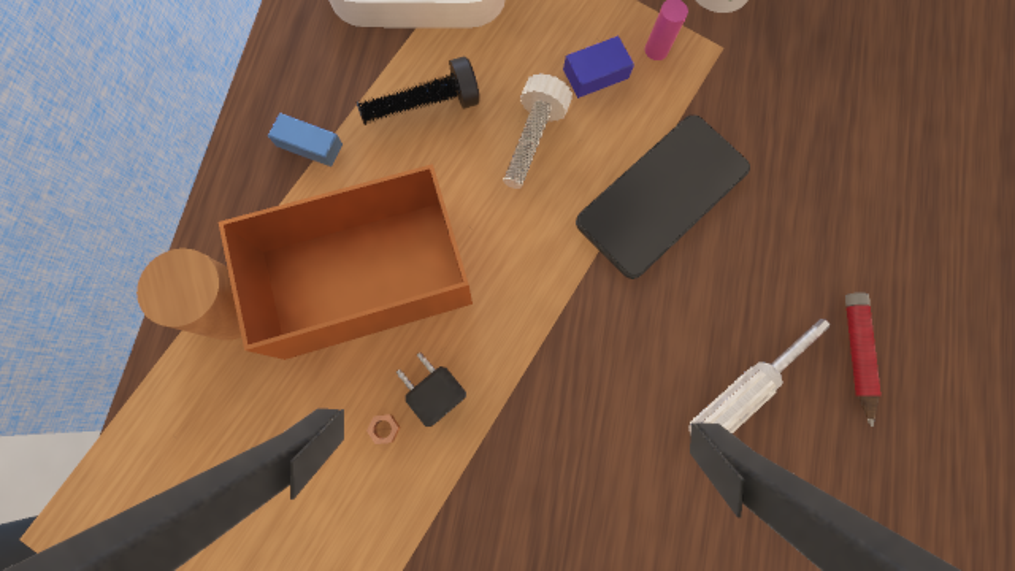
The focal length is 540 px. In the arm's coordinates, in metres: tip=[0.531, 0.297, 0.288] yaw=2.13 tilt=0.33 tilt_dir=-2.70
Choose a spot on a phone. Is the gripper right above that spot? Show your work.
Phone: at (662, 195)
Where the gripper would land: (502, 416)
Gap right in the picture ≈ 0.119 m
Gap up in the picture ≈ 0.175 m
Picture right, in the arm's axes = (cos(yaw), sin(yaw)) = (cos(2.13), sin(2.13)) = (-0.531, 0.848)
Picture up, in the arm's axes = (-sin(yaw), cos(yaw)) = (-0.848, -0.531)
Move = gap right * picture right + gap up * picture up = 0.119 * (-0.531, 0.848) + 0.175 * (-0.848, -0.531) = (-0.212, 0.008) m
Target = tip + move = (0.531, 0.297) + (-0.212, 0.008) = (0.319, 0.305) m
Distance to move = sqrt((-0.212)^2 + 0.008^2) = 0.212 m
Lined up (within 0.02 m)? 0.212 >= 0.02, so no
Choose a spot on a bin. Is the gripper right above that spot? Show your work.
Bin: at (343, 264)
Where the gripper would land: (502, 416)
Gap right in the picture ≈ -0.126 m
Gap up in the picture ≈ 0.110 m
Picture right, in the arm's axes = (cos(yaw), sin(yaw)) = (cos(2.13), sin(2.13)) = (-0.531, 0.848)
Picture up, in the arm's axes = (-sin(yaw), cos(yaw)) = (-0.848, -0.531)
Move = gap right * picture right + gap up * picture up = -0.126 * (-0.531, 0.848) + 0.110 * (-0.848, -0.531) = (-0.026, -0.165) m
Target = tip + move = (0.531, 0.297) + (-0.026, -0.165) = (0.505, 0.132) m
Distance to move = sqrt((-0.026)^2 + (-0.165)^2) = 0.167 m
Lined up (within 0.02 m)? 0.167 >= 0.02, so no
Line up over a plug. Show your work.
Plug: at (433, 394)
Where the gripper would land: (502, 416)
Gap right in the picture ≈ -0.049 m
Gap up in the picture ≈ 0.014 m
Picture right, in the arm's axes = (cos(yaw), sin(yaw)) = (cos(2.13), sin(2.13)) = (-0.531, 0.848)
Picture up, in the arm's axes = (-sin(yaw), cos(yaw)) = (-0.848, -0.531)
Move = gap right * picture right + gap up * picture up = -0.049 * (-0.531, 0.848) + 0.014 * (-0.848, -0.531) = (0.014, -0.049) m
Target = tip + move = (0.531, 0.297) + (0.014, -0.049) = (0.545, 0.248) m
Distance to move = sqrt(0.014^2 + (-0.049)^2) = 0.051 m
Lined up to begin with (within 0.02 m)? 0.051 >= 0.02, so no
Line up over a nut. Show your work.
Nut: at (375, 425)
Where the gripper would land: (502, 416)
Gap right in the picture ≈ -0.091 m
Gap up in the picture ≈ -0.009 m
Picture right, in the arm's axes = (cos(yaw), sin(yaw)) = (cos(2.13), sin(2.13)) = (-0.531, 0.848)
Picture up, in the arm's axes = (-sin(yaw), cos(yaw)) = (-0.848, -0.531)
Move = gap right * picture right + gap up * picture up = -0.091 * (-0.531, 0.848) + (-0.009) * (-0.848, -0.531) = (0.056, -0.072) m
Target = tip + move = (0.531, 0.297) + (0.056, -0.072) = (0.587, 0.225) m
Distance to move = sqrt(0.056^2 + (-0.072)^2) = 0.091 m
Lined up to begin with (within 0.02 m)? 0.091 >= 0.02, so no
